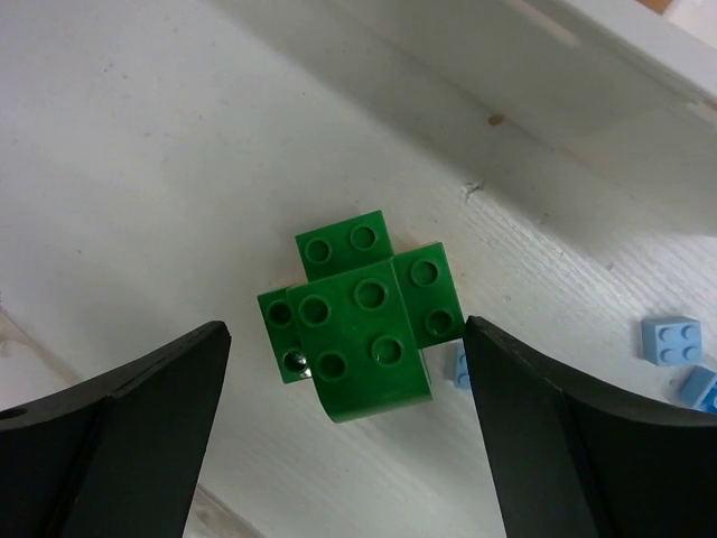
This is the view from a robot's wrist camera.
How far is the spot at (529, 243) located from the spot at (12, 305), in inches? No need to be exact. around 9 inches
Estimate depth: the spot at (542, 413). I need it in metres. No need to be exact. around 0.09 metres
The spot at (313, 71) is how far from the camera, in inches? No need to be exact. around 7 inches
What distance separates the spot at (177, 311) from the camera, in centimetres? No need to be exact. around 19 centimetres
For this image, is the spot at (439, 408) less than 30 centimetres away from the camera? yes
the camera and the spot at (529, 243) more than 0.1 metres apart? yes
